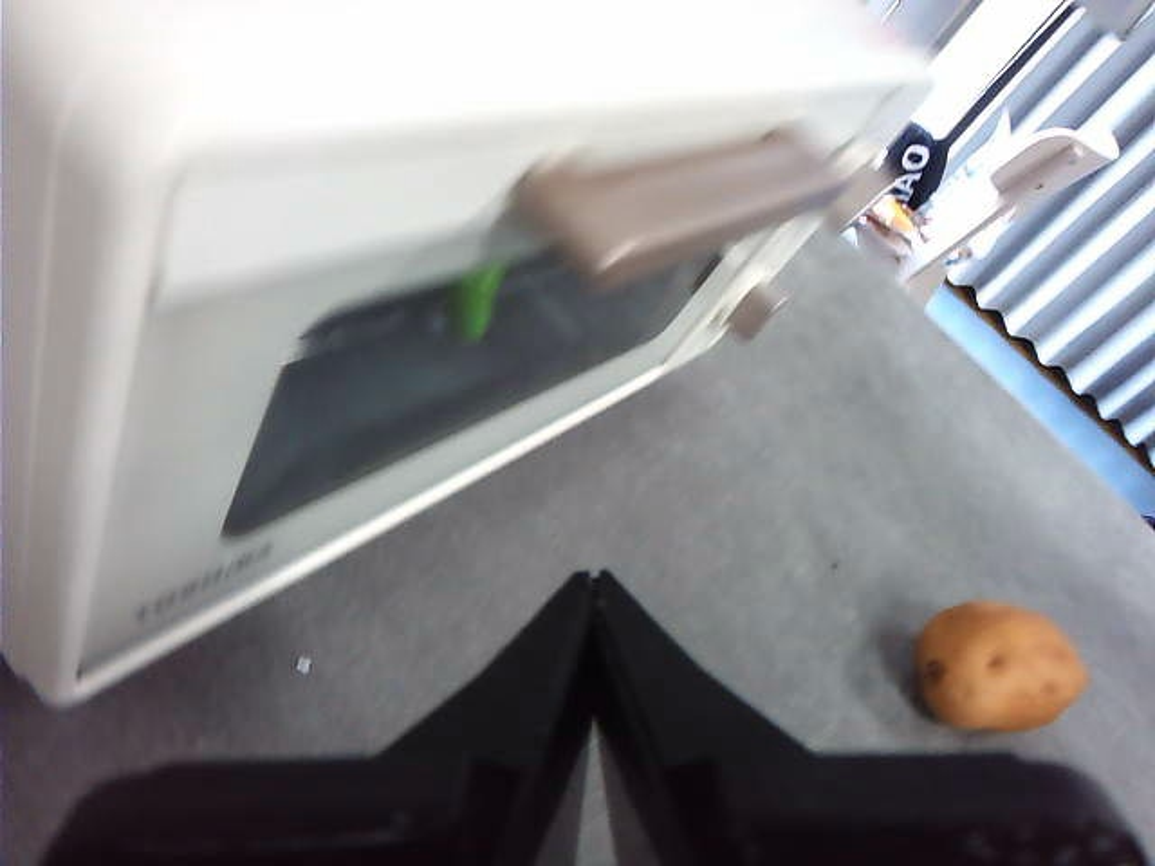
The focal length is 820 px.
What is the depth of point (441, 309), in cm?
19.4
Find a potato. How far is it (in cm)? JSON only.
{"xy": [998, 666], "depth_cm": 38.9}
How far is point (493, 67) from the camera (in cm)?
14.8
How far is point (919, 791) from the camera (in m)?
0.054
